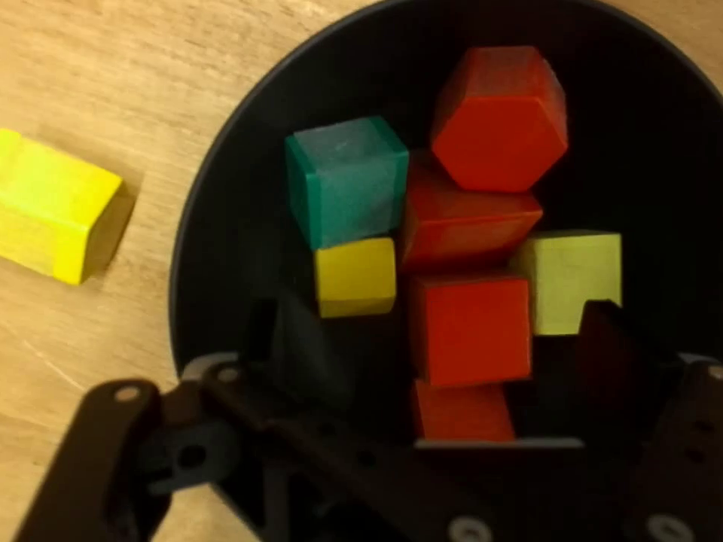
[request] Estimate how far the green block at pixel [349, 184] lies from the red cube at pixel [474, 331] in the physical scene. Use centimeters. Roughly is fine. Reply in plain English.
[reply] The vector from the red cube at pixel [474, 331] to the green block at pixel [349, 184] has a length of 6 centimeters.
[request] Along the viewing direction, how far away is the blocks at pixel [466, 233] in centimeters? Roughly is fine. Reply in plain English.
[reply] The distance from the camera to the blocks at pixel [466, 233] comes out to 18 centimeters.
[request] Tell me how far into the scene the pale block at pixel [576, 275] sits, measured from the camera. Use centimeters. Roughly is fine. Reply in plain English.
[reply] In camera coordinates, the pale block at pixel [576, 275] has a depth of 18 centimeters.
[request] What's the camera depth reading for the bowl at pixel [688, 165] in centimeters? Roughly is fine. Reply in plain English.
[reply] Measured from the camera, the bowl at pixel [688, 165] is 17 centimeters away.
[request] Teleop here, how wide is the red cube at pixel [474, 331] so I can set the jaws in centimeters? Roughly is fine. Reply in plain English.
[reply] To grasp the red cube at pixel [474, 331], the gripper must open about 4 centimeters.
